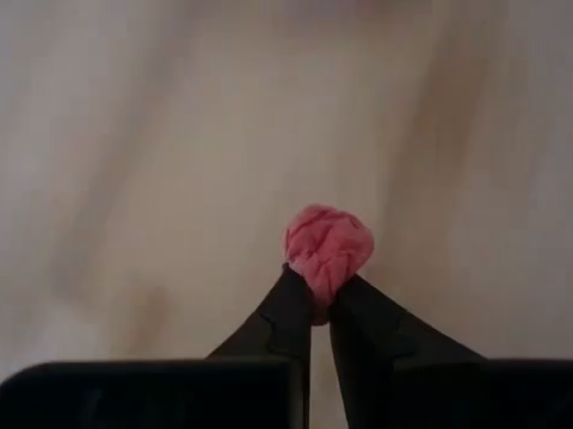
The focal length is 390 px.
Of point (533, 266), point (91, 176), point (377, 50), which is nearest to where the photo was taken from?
point (533, 266)

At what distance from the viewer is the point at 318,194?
0.508 ft

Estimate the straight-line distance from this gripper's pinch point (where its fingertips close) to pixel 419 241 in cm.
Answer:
5.2

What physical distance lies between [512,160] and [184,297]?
13.7 centimetres

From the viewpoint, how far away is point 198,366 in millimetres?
35

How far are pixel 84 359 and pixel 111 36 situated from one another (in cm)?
16.1

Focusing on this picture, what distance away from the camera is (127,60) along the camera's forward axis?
19.4 centimetres

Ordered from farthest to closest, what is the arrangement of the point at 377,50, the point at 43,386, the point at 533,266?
the point at 377,50
the point at 533,266
the point at 43,386

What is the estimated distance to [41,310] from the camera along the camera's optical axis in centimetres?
18.0

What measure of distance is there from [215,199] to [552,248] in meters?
0.127

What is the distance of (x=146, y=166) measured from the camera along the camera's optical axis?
179 millimetres

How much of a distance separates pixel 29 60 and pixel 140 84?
0.262ft

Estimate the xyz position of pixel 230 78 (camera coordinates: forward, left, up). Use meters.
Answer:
(0.176, 0.025, 0.062)

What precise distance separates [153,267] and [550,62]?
0.176m

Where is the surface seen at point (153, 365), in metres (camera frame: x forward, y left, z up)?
(0.035, 0.012, -0.014)

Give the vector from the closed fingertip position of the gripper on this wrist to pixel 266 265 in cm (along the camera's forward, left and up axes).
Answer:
(4.5, 1.7, 0.0)

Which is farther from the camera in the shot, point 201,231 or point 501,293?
point 201,231

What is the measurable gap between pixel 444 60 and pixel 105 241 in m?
0.165

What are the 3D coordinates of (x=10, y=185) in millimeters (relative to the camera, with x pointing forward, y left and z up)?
(200, 146, 15)

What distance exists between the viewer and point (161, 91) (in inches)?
7.28

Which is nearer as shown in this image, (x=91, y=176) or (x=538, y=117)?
(x=538, y=117)

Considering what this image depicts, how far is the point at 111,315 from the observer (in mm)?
170

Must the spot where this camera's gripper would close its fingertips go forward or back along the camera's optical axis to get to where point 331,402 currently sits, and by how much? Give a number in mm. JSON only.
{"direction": "forward", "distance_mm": 29}

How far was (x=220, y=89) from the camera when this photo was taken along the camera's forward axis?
0.176 metres

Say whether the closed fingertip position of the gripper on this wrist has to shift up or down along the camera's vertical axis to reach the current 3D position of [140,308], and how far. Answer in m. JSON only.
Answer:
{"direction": "down", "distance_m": 0.021}

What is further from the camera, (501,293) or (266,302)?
(501,293)

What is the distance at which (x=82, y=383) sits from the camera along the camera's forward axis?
0.034 metres
